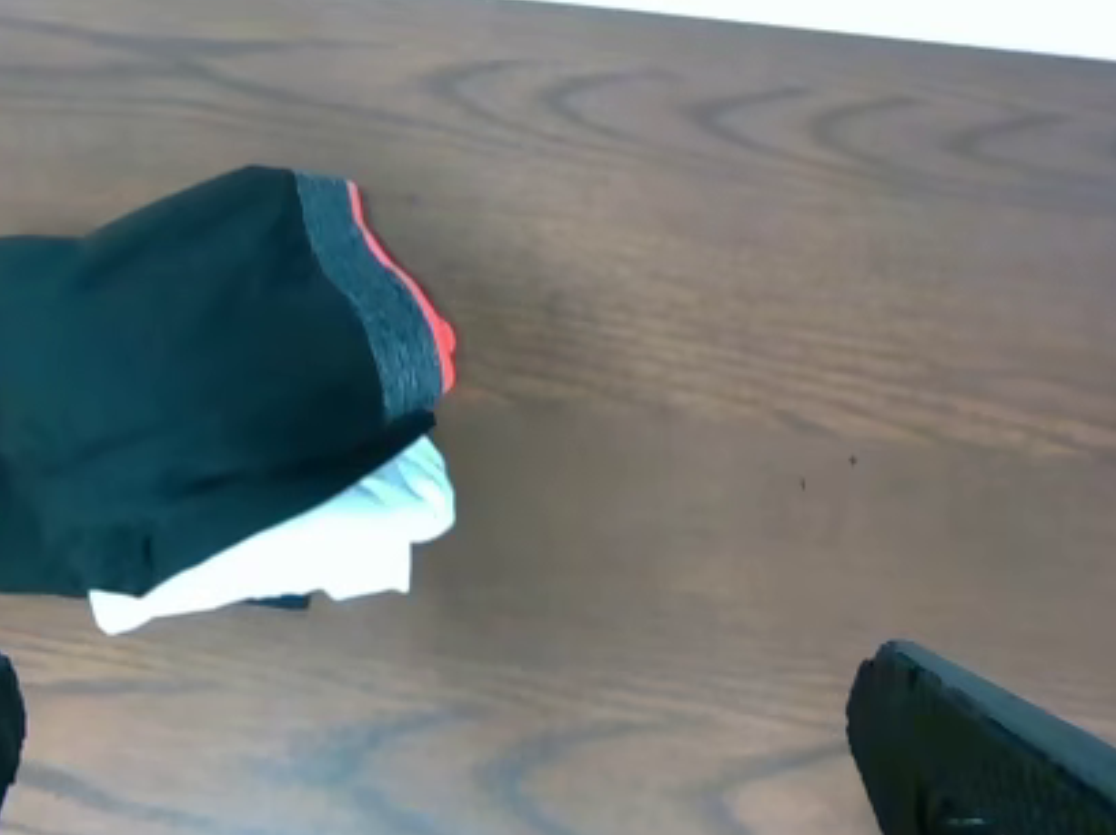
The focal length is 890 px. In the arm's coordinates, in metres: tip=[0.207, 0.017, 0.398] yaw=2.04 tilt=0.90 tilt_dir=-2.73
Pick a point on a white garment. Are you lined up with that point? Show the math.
White garment: pixel (334, 552)
Where the gripper would land if lowered straight down: (383, 776)
Error right in the image ≈ -0.031 m
Error up in the image ≈ 0.110 m
Image right, in the arm's axes = (cos(yaw), sin(yaw)) = (cos(2.04), sin(2.04)) = (-0.452, 0.892)
Image up, in the arm's axes = (-sin(yaw), cos(yaw)) = (-0.892, -0.452)
Move = error right × image right + error up × image up = -0.031 × (-0.452, 0.892) + 0.110 × (-0.892, -0.452) = (-0.084, -0.077) m
Target = tip + move = (0.207, 0.017) + (-0.084, -0.077) = (0.123, -0.060) m
Length of the move = √((-0.084)² + (-0.077)²) = 0.114 m
Lined up (within 0.02 m)? 0.114 ≥ 0.02, so no
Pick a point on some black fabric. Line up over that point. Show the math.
Black fabric: pixel (170, 337)
Where the gripper would land if lowered straight down: (383, 776)
Error right in the image ≈ -0.116 m
Error up in the image ≈ 0.201 m
Image right, in the arm's axes = (cos(yaw), sin(yaw)) = (cos(2.04), sin(2.04)) = (-0.452, 0.892)
Image up, in the arm's axes = (-sin(yaw), cos(yaw)) = (-0.892, -0.452)
Move = error right × image right + error up × image up = -0.116 × (-0.452, 0.892) + 0.201 × (-0.892, -0.452) = (-0.127, -0.194) m
Target = tip + move = (0.207, 0.017) + (-0.127, -0.194) = (0.080, -0.177) m
Length of the move = √((-0.127)² + (-0.194)²) = 0.232 m
Lined up before the move (within 0.02 m)? 0.232 ≥ 0.02, so no
